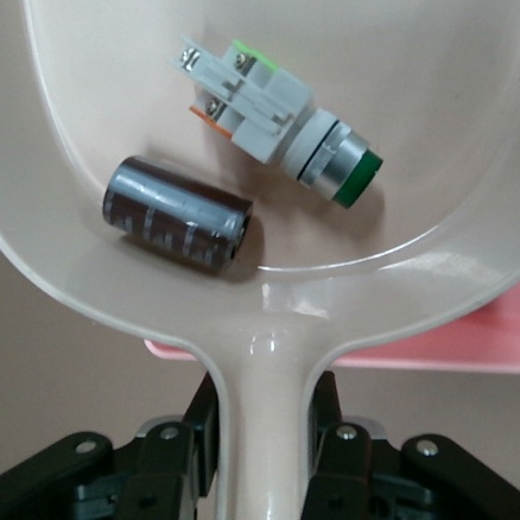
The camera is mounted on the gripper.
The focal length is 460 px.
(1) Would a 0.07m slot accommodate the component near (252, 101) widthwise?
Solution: Yes.
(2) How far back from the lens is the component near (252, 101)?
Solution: 19.2cm or so.
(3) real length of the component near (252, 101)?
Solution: 9.6cm or so.
